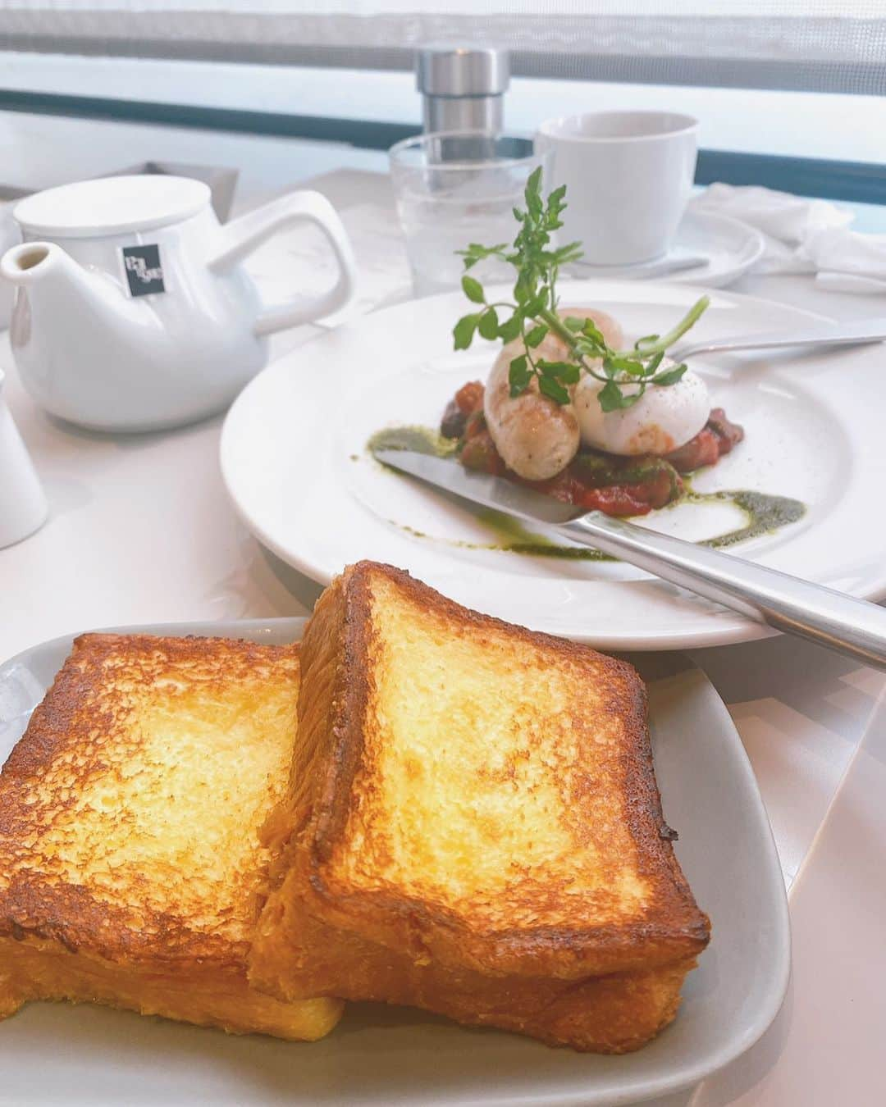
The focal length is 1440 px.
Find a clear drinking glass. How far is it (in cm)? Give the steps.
Position in the image: (461, 199)
Opposite edges: (417, 294), (492, 135)
Size in pixels = √((492 − 417)² + (294 − 135)²) = 176 px
Physical size ≈ 8.6 cm
Distance = focal length × physical size ÷ size in pixels = 1440 × 8.6 ÷ 176 = 70.4 cm
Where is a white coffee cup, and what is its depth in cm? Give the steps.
Position in the image: (623, 180)
Opposite edges: (620, 112), (626, 263)
Size in pixels = √((626 − 620)² + (263 − 112)²) = 151 px
Physical size ≈ 7.3 cm
Distance = focal length × physical size ÷ size in pixels = 1440 × 7.3 ÷ 151 = 69.6 cm
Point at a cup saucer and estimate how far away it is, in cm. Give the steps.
Position in the image: (698, 245)
Opposite edges: (569, 274), (762, 240)
Size in pixels = √((762 − 569)² + (274 − 240)²) = 196 px
Physical size ≈ 9.8 cm
Distance = focal length × physical size ÷ size in pixels = 1440 × 9.8 ÷ 196 = 72.0 cm
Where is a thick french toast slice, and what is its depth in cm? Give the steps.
Position in the image: (473, 825)
Opposite edges: (317, 606), (632, 1047)
Size in pixels = √((632 − 317)² + (1047 − 606)²) = 542 px
Physical size ≈ 14.7 cm
Distance = focal length × physical size ÷ size in pixels = 1440 × 14.7 ÷ 542 = 39.1 cm
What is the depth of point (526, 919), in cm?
37.6
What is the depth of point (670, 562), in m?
0.46
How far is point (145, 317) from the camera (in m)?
0.56
